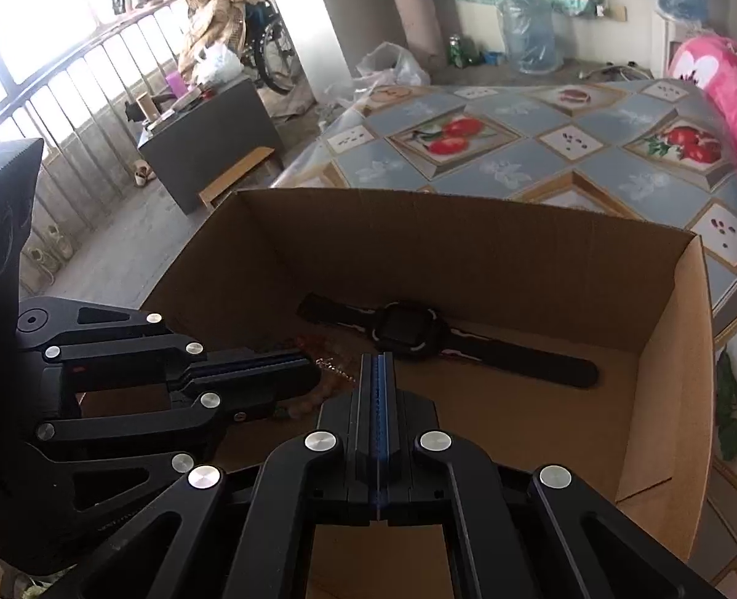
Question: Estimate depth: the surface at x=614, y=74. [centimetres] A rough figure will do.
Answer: Approx. 126 centimetres.

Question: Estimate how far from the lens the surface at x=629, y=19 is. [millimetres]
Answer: Approx. 1064 millimetres.

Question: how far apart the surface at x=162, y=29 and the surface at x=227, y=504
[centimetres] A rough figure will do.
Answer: Approx. 282 centimetres.

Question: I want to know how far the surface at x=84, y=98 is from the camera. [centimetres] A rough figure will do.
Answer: Approx. 157 centimetres.

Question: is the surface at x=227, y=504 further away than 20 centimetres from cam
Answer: No.

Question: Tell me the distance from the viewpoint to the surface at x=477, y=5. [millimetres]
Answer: Approx. 1420 millimetres.

